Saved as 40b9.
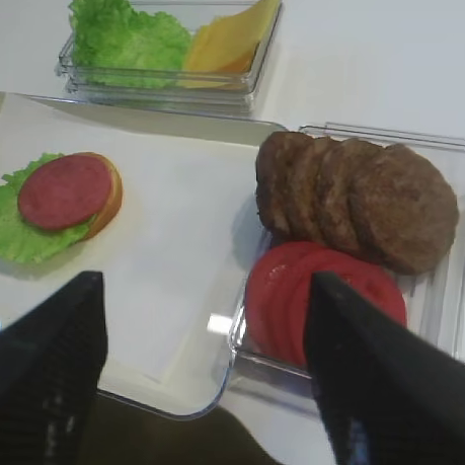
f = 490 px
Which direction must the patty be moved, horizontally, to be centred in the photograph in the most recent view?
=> Left
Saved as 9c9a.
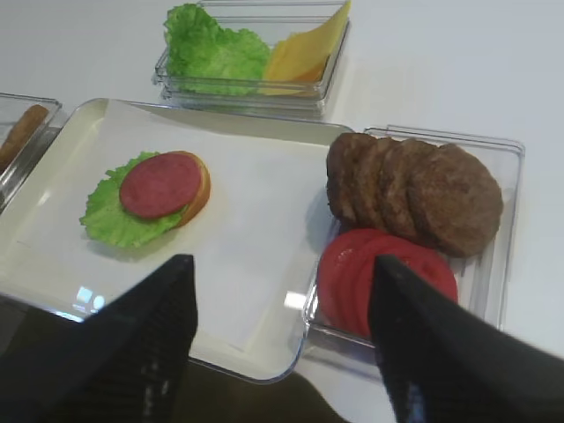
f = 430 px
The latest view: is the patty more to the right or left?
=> Right
